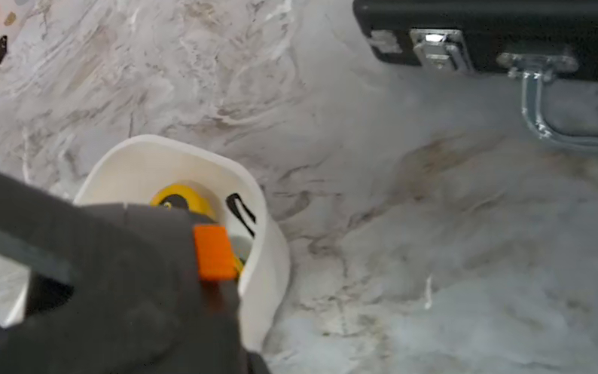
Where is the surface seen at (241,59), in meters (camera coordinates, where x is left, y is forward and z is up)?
(0.050, 0.454, 0.106)

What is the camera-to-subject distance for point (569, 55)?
310 mm

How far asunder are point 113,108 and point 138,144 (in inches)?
6.26

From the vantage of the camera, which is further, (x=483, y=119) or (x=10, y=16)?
(x=10, y=16)

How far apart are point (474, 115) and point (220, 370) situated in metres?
0.305

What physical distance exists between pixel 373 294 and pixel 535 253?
0.262ft

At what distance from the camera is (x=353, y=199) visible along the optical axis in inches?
14.19

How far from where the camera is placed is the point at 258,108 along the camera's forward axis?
42.3cm

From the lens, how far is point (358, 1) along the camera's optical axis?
34.0cm

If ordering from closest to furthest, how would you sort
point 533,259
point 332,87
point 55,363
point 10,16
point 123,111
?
1. point 55,363
2. point 533,259
3. point 332,87
4. point 123,111
5. point 10,16

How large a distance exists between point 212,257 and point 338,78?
33.5 cm

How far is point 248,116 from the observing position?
16.62 inches

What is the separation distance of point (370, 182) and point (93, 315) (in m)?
0.302

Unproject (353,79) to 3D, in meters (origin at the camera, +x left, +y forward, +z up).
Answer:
(-0.037, 0.399, 0.075)

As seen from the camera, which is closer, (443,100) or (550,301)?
(550,301)

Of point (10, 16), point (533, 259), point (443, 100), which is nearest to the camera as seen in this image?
point (533, 259)

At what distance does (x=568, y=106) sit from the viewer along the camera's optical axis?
1.106 feet

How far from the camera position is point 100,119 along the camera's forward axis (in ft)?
1.643

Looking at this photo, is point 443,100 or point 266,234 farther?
point 443,100

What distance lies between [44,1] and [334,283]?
606 millimetres

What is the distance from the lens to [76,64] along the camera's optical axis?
56.6 cm

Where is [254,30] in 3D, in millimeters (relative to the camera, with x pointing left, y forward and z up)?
(39, 462, 132)

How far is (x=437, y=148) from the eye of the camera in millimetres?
354
